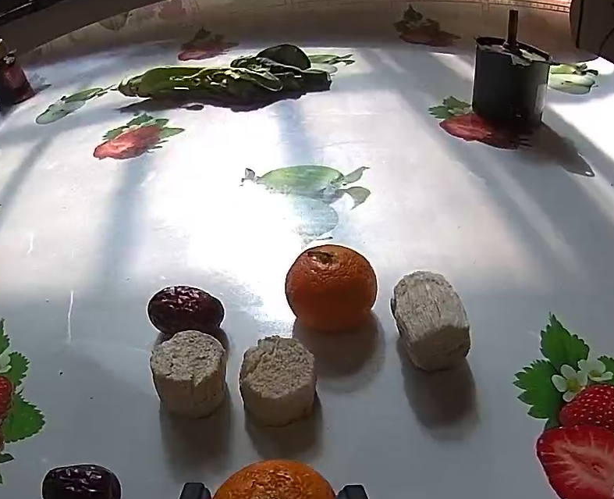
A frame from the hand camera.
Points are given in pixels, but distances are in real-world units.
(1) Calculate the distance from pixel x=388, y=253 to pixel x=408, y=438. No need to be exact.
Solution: 10 cm
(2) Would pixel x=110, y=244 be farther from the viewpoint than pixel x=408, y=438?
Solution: yes
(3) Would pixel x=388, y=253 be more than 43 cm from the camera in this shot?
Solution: no
